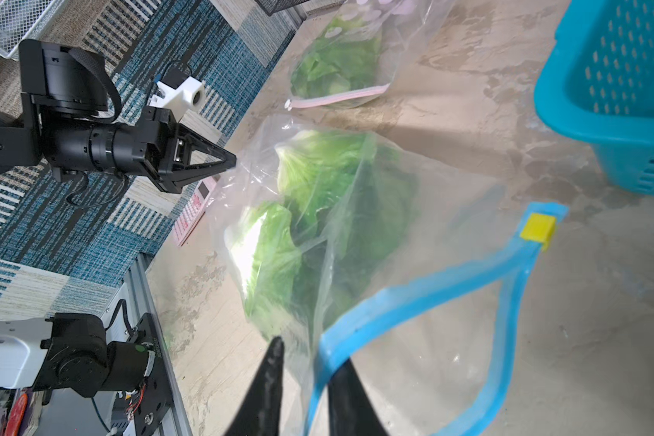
Tell the distance of the fingers tips to the pink-zip bag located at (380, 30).
34.4 centimetres.
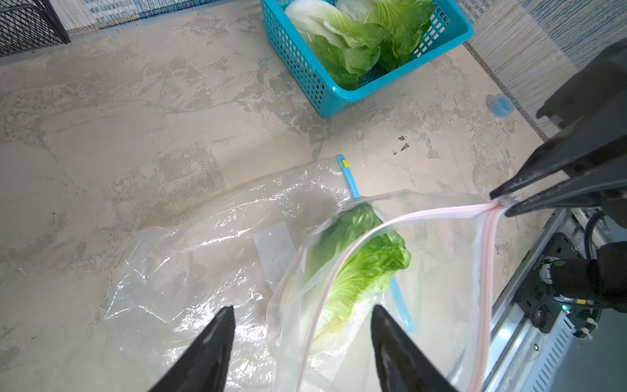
Tell the distance of the fingers tips to the pink-zip bag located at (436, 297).
35.5 centimetres.
